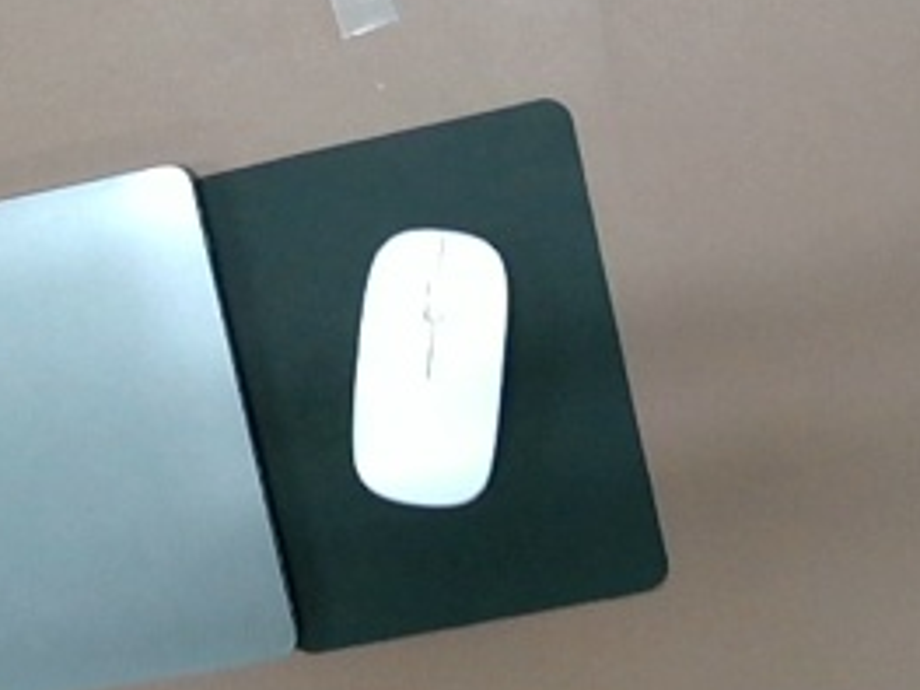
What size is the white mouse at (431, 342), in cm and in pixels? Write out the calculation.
Real size ≈ 11.3 cm
Endpoints: (418, 506), (441, 233)
Size in pixels = √((441 - 418)² + (506 - 233)²) = 274 px
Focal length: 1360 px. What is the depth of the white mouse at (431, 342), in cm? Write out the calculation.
Distance = focal length × real size / size in pixels = 1360 × 11.3 / 274 = 56.1 cm
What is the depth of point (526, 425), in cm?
55.5
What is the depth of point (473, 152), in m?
0.54
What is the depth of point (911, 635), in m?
0.56
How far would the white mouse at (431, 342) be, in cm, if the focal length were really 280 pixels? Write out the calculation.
Distance = focal length × real size / size in pixels = 280 × 11.3 / 274 = 11.5 cm
